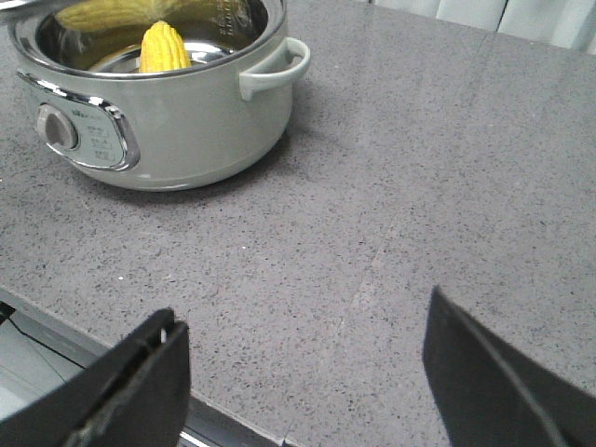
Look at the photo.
- Report the point-to-point distance between pixel (251, 138) and the corn near (165, 47). (Unit: cm)
- 12.8 centimeters
- How far does pixel (412, 81) sit from pixel (457, 309)? (Unit: cm)
- 52.1 centimeters
- If I'm looking through this camera, how far away is the corn near (165, 47)? (Unit: cm)
- 44.3 centimeters
